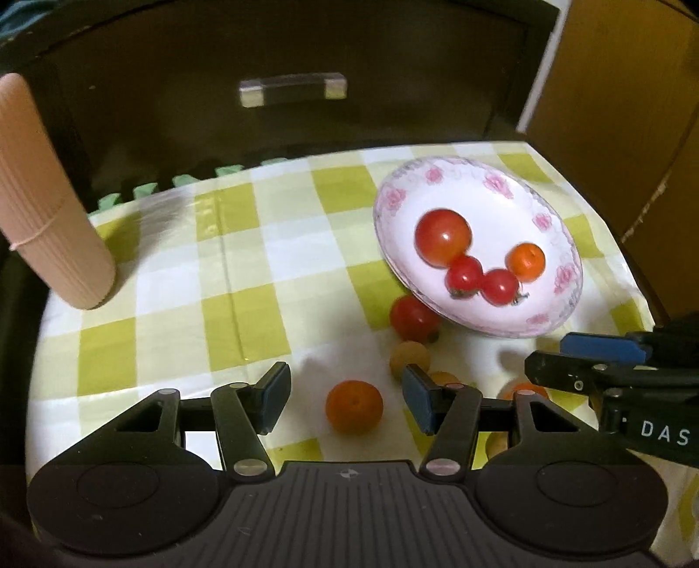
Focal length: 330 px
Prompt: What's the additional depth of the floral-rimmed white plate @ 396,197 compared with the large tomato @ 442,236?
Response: 3.8 centimeters

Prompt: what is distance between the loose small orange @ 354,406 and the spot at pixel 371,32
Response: 29.3 centimeters

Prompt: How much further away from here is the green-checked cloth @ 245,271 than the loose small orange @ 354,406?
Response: 6.7 centimeters

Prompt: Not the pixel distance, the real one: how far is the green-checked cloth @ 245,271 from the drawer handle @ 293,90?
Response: 15.9 centimeters

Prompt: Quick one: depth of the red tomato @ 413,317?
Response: 20.7 centimeters

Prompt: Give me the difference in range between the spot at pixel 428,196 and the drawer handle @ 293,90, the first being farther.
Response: 4.5 centimeters

